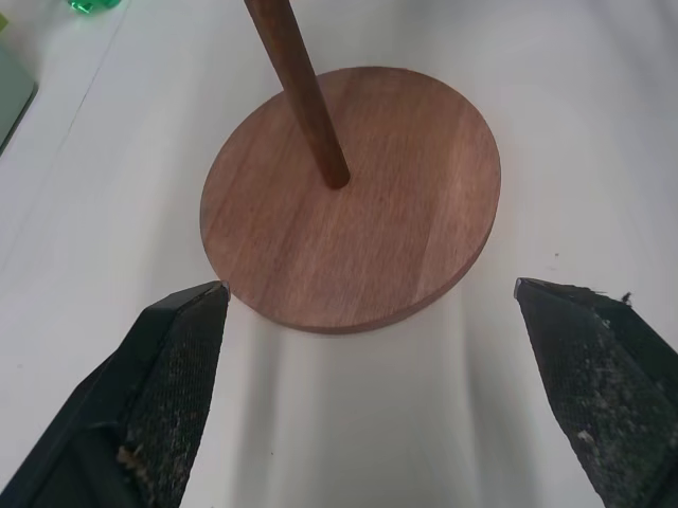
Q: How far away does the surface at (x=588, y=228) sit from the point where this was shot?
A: 0.168 meters.
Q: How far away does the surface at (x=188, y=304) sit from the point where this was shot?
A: 0.081 meters.
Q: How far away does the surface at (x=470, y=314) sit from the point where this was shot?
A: 0.165 meters.
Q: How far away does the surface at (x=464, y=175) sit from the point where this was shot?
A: 0.180 meters.
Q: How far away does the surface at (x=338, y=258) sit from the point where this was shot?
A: 0.178 meters.
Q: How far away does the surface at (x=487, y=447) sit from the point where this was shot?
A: 0.144 meters.
